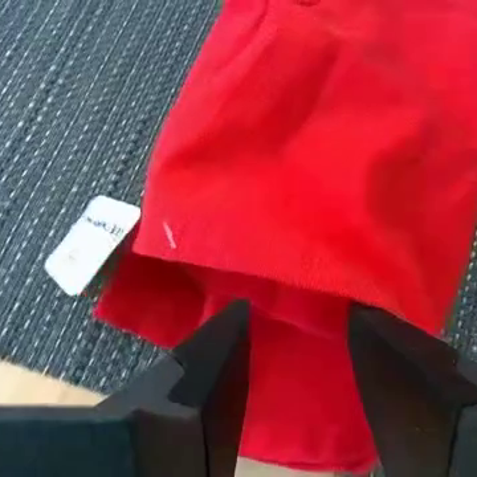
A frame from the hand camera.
Is the white label near (96, 233) left or right of the robot hand?

left

